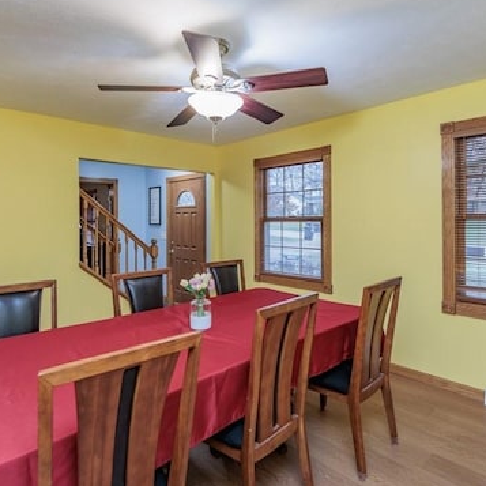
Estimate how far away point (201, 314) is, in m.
2.107
